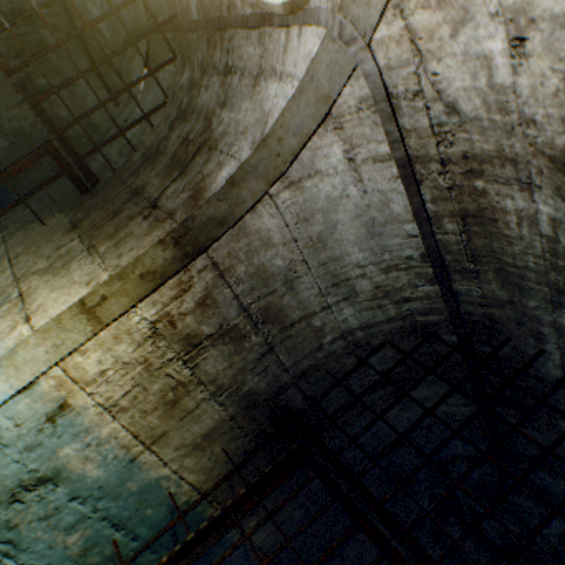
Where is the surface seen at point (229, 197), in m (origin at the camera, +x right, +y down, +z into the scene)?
(-0.19, -0.31, 2.06)

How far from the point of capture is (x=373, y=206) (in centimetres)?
201

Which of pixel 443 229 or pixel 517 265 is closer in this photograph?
pixel 517 265

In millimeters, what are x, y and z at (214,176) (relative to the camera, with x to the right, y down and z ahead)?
(-258, -408, 2155)

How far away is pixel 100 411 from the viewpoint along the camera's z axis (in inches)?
82.5

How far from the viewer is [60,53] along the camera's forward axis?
5.39 metres

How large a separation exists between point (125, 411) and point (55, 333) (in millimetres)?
417

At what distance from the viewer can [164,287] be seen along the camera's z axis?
2.06 metres

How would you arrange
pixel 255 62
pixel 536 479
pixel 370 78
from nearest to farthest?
pixel 370 78 → pixel 255 62 → pixel 536 479

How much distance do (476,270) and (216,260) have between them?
1009 mm

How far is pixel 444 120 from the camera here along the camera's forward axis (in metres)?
1.65

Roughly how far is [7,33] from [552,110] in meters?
5.23

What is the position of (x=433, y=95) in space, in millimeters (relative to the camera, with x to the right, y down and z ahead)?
(459, -556, 1611)

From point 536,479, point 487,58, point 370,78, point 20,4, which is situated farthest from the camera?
point 20,4

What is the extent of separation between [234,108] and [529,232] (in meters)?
1.26

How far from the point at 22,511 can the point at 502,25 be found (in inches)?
90.6

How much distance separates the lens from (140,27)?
11.2 ft

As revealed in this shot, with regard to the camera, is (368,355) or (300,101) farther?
(368,355)

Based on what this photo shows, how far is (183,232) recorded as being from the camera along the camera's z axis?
207cm

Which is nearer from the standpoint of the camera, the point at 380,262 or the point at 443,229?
the point at 443,229

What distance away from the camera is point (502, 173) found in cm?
162

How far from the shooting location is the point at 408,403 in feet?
9.02

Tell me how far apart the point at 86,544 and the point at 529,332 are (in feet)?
6.77
